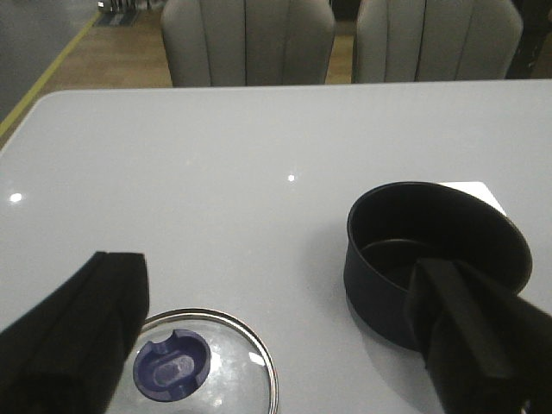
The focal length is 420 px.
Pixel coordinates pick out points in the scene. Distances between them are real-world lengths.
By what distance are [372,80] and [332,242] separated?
2.788 feet

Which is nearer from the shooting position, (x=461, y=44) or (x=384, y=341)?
(x=384, y=341)

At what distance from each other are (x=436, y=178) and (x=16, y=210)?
590mm

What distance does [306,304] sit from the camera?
45.2cm

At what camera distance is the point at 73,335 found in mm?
73

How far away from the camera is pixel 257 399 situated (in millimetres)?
373

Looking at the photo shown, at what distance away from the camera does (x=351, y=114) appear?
31.20 inches

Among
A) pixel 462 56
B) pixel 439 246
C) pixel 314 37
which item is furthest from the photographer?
pixel 462 56

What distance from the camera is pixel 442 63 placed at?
1.30 meters

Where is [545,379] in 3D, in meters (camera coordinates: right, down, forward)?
(0.042, 0.030, 0.066)

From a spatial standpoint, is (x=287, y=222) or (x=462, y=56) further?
(x=462, y=56)

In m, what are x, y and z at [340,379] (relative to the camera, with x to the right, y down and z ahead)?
(0.058, 0.175, 0.389)

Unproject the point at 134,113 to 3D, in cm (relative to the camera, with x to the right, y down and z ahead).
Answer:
(-26.0, -13.6, 77.3)

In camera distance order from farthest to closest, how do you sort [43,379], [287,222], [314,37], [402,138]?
[314,37] → [402,138] → [287,222] → [43,379]

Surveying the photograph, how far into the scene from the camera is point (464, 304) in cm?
8.5

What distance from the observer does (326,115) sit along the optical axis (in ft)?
2.58

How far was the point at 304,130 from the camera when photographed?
742 mm

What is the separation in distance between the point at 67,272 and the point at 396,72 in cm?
112.0

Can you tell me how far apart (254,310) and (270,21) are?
98.3 centimetres

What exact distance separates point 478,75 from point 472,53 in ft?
0.23

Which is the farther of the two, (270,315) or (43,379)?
(270,315)

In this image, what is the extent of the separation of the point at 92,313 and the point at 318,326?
38.0cm

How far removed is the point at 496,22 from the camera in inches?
47.21
